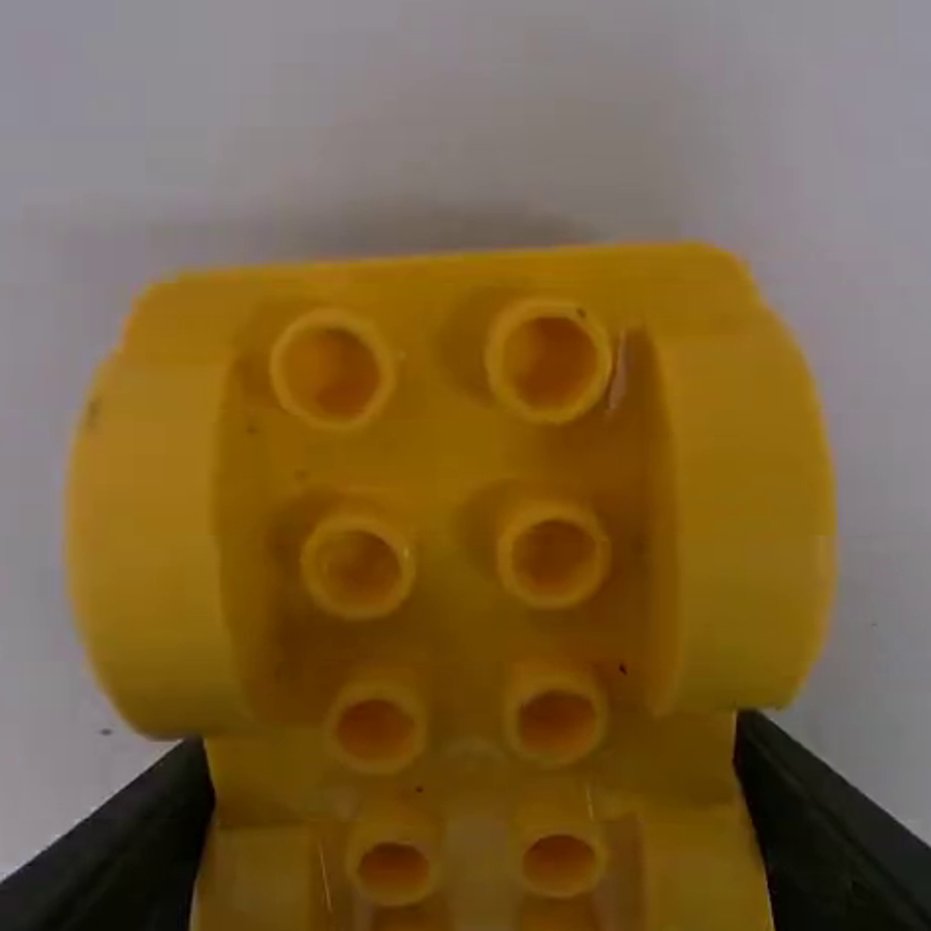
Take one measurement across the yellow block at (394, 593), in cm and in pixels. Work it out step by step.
Physical size ≈ 5.8 cm
Edges: (71, 593), (831, 593)
Apparent size = 831 - 71 = 760 px
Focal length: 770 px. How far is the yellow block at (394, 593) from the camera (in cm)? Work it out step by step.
Depth = focal length × physical size / apparent size = 770 × 5.8 / 760 = 5.9 cm
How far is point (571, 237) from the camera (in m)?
0.079
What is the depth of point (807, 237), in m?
0.076
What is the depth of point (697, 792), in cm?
7.1
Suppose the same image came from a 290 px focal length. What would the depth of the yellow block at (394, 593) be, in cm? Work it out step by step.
Depth = focal length × physical size / apparent size = 290 × 5.8 / 760 = 2.2 cm
